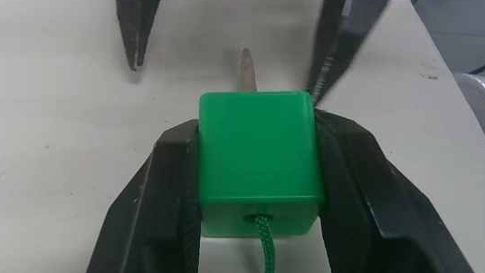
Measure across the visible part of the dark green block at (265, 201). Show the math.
True span ≈ 2.6 cm
Edges: (200, 202), (323, 201)
Apparent span = √((323 − 200)² + (202 − 201)²) = 123 px
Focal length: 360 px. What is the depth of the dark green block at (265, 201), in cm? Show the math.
Depth = focal length × true span / apparent span = 360 × 2.6 / 123 = 7.6 cm
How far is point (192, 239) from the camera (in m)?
0.070
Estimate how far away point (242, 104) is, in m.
0.089
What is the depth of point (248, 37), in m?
0.137
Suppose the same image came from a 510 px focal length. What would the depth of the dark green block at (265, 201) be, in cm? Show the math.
Depth = focal length × true span / apparent span = 510 × 2.6 / 123 = 10.8 cm
